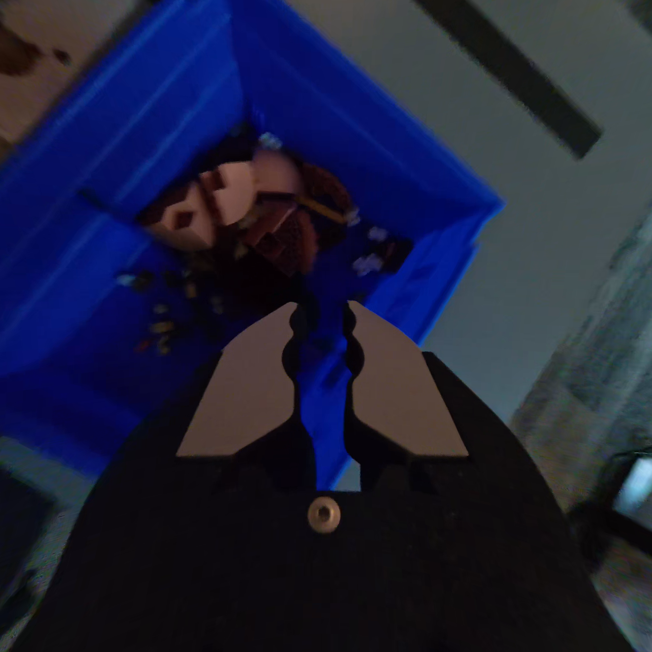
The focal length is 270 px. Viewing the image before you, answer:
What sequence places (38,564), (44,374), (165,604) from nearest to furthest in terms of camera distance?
1. (165,604)
2. (44,374)
3. (38,564)

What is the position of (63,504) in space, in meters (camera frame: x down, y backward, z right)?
(0.144, -0.221, -0.212)

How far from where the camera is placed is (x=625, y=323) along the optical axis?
3.602 ft

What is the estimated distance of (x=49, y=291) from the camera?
17.4 cm

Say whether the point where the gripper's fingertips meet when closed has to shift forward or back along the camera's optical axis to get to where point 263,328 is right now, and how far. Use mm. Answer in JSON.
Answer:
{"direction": "back", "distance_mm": 38}

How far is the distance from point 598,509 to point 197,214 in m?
1.62

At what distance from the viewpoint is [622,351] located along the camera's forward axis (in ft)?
3.58

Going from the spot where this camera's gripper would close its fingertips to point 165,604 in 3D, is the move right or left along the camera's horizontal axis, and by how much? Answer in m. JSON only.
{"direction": "left", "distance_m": 0.022}

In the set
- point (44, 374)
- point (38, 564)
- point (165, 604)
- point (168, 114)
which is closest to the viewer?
point (165, 604)

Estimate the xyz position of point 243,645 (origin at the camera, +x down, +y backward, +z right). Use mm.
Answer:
(43, -36, -11)

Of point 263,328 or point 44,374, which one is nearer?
point 263,328

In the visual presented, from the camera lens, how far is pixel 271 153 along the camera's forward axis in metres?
0.22

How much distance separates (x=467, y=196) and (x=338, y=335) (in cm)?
14.5

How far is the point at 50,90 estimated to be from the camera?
22.4cm

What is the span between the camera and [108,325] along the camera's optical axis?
21.9 centimetres

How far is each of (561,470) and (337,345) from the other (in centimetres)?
129.0

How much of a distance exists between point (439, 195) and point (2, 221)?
0.25 m

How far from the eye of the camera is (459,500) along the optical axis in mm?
55

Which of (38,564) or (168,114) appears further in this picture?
(38,564)

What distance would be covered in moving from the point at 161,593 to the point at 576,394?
1428 mm

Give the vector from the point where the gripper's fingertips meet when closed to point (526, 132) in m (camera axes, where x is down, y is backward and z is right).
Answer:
(-0.197, -0.150, 0.216)

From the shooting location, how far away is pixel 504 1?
0.956 ft

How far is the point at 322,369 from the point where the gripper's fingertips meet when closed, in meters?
0.11

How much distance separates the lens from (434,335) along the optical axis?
273 mm

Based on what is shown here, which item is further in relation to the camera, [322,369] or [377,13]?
[377,13]

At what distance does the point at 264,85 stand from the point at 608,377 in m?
1.50

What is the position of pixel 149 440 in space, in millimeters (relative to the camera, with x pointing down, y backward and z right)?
(27, -66, -42)
